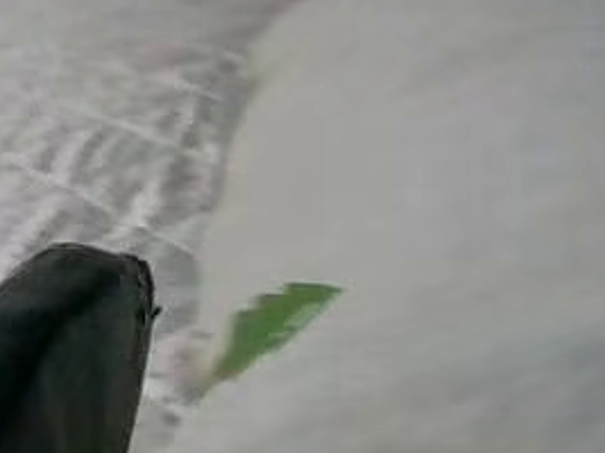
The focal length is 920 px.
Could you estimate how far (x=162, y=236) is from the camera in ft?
1.859

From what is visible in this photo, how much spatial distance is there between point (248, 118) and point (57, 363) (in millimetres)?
337

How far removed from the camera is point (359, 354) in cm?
22.3

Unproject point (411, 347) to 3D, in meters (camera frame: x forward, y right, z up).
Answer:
(0.216, 0.026, -0.028)

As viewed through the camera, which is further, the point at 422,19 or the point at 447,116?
the point at 422,19

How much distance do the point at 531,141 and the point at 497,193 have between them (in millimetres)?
22

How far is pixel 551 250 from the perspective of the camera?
217 mm

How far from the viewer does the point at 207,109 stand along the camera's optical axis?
30.00 inches

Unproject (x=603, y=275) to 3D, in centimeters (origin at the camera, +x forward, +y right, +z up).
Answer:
(20.5, 6.9, -1.1)

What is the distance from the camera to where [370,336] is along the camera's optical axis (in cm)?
22.5

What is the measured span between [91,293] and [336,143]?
0.748 ft

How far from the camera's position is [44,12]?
109.7cm

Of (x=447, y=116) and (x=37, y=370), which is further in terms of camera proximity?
(x=447, y=116)

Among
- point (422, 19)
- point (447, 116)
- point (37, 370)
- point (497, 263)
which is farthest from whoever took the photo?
point (422, 19)

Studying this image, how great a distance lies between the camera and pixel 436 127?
27.9 cm

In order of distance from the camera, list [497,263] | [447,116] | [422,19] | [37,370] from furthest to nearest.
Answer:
[422,19], [447,116], [497,263], [37,370]

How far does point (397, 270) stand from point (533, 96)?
74mm

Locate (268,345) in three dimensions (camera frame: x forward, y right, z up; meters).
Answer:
(0.244, -0.008, -0.031)

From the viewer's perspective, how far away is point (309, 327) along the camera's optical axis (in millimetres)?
240

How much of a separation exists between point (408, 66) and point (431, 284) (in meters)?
0.120

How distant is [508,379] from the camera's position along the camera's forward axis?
20.0cm

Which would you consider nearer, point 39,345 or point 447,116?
point 39,345

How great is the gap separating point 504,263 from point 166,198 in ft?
1.376
